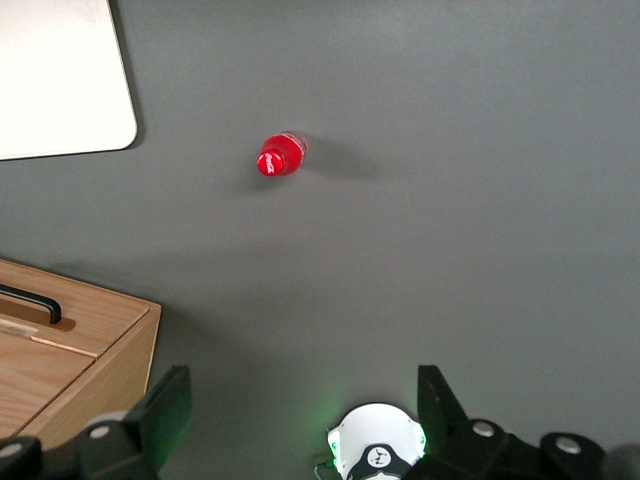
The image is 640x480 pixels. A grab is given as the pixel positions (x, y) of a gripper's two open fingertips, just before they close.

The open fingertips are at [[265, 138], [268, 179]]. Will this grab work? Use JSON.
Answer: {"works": true}

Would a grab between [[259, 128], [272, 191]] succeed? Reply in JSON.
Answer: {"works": true}

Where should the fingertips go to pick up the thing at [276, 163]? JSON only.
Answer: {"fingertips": [[262, 138], [294, 178]]}

